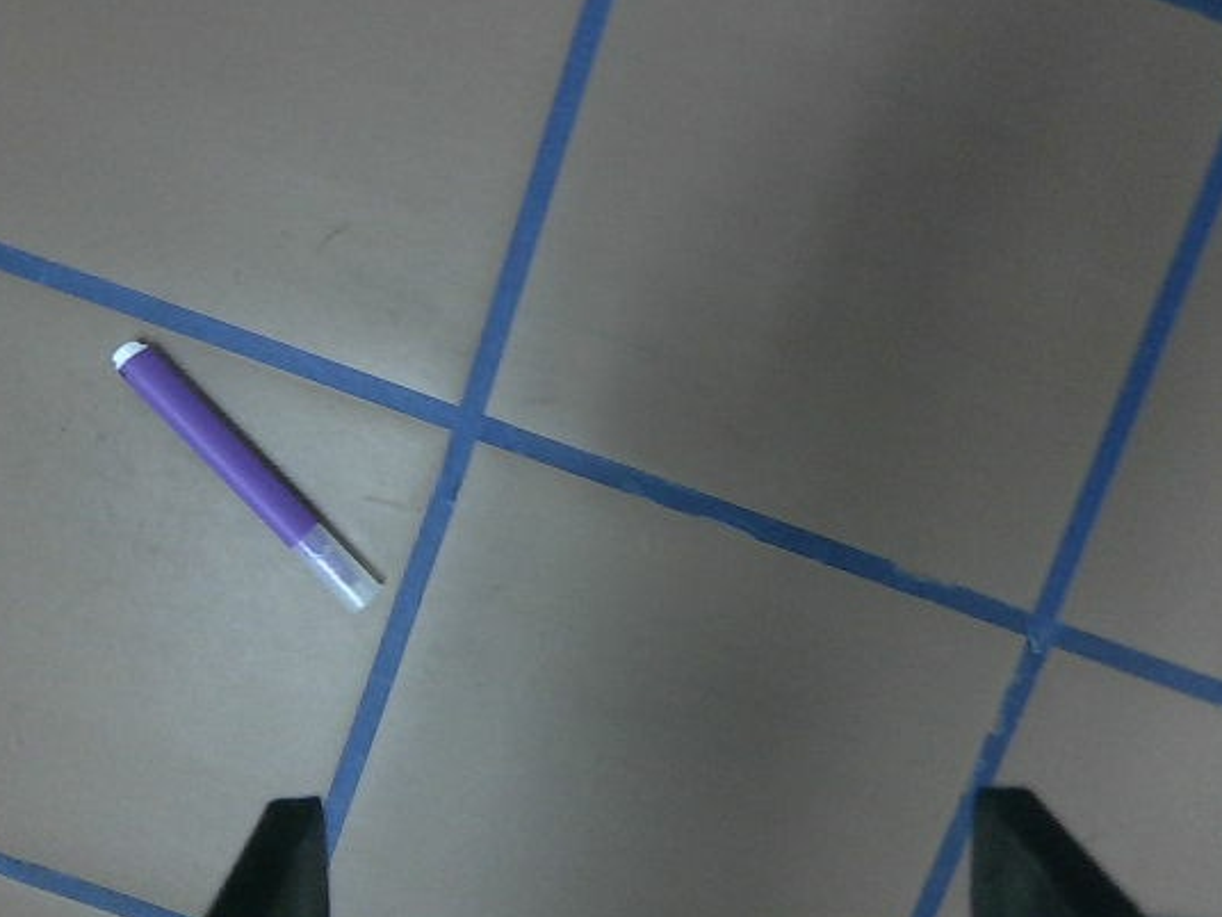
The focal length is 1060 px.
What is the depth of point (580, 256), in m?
0.403
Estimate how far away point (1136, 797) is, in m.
0.429
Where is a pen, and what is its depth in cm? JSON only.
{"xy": [147, 368], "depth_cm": 39.7}
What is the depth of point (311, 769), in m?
0.430
